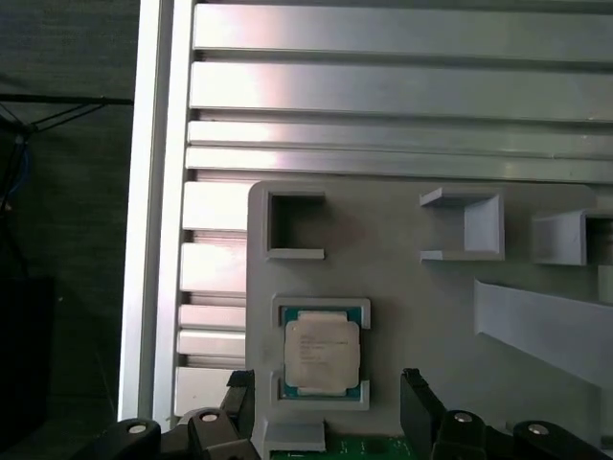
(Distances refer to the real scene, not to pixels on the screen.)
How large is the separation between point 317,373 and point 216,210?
11.9 cm

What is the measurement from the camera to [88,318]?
1.095 metres

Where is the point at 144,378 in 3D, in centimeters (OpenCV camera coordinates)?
(-10.4, 9.3, 24.5)

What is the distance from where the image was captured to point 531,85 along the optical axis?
9.63 inches

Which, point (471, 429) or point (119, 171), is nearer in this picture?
point (471, 429)

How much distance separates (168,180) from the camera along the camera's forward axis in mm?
248

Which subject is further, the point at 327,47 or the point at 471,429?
the point at 327,47

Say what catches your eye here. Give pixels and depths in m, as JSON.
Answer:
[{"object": "cpu", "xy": [323, 352], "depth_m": 0.219}, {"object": "grey fixture", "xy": [412, 317], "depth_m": 0.234}]

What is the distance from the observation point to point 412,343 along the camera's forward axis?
0.765 ft

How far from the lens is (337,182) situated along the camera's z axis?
240 millimetres

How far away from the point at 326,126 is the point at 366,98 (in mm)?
32

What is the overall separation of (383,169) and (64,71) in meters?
1.271

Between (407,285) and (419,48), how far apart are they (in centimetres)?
15.4

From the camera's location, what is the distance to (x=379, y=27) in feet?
0.814

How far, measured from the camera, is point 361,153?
246 millimetres

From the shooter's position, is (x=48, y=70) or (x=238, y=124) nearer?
(x=238, y=124)

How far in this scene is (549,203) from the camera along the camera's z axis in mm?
235

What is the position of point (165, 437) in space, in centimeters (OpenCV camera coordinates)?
(-3.8, 5.5, 10.2)
